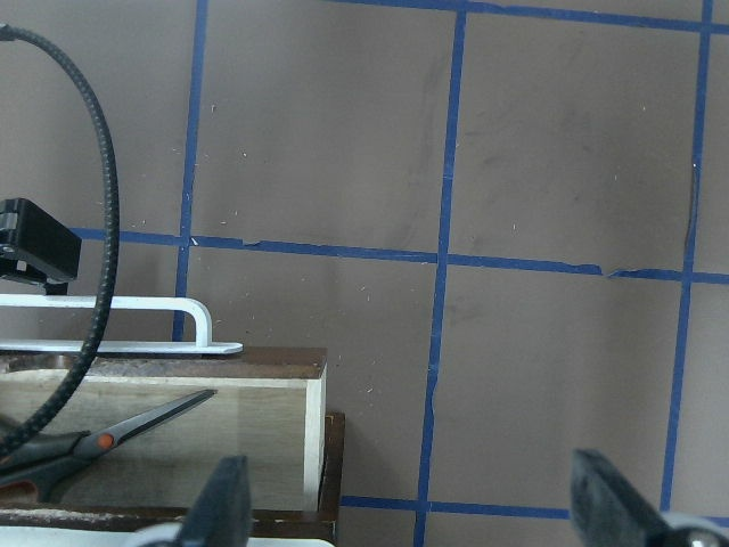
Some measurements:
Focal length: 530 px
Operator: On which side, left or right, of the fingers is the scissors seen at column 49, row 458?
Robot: left
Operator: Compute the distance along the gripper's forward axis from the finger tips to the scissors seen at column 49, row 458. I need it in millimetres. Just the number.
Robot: 185
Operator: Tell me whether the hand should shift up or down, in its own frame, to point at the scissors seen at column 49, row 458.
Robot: down
